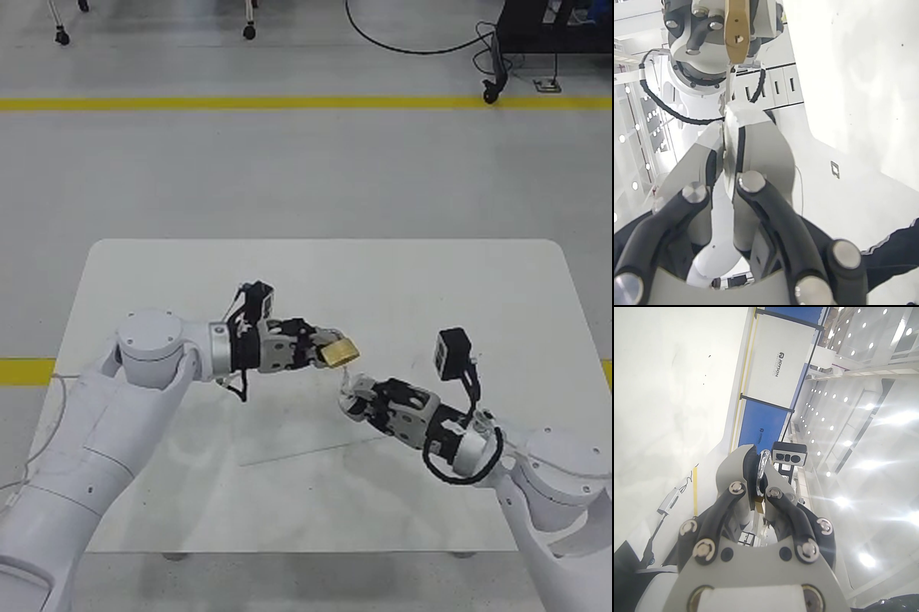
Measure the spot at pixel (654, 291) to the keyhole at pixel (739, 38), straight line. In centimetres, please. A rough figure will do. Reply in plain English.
The distance of the spot at pixel (654, 291) from the keyhole at pixel (739, 38) is about 13 cm.

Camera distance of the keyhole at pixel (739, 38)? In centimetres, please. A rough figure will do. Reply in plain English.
The keyhole at pixel (739, 38) is at a depth of 15 cm.

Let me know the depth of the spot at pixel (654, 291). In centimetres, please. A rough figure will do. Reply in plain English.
The spot at pixel (654, 291) is at a depth of 7 cm.

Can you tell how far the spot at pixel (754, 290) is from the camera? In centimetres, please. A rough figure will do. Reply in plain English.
By my estimate, the spot at pixel (754, 290) is 7 cm from the camera.

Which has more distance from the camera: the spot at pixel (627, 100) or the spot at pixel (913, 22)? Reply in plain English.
Given the spot at pixel (913, 22) and the spot at pixel (627, 100), the farther one from the lens is the spot at pixel (627, 100).

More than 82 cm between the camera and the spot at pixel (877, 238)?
yep

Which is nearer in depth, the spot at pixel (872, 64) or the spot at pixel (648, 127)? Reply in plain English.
Measured from the camera, the closer of the spot at pixel (872, 64) and the spot at pixel (648, 127) is the spot at pixel (872, 64).

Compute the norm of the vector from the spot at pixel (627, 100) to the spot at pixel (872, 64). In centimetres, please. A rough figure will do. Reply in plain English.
The spot at pixel (627, 100) and the spot at pixel (872, 64) sit about 773 cm from each other.

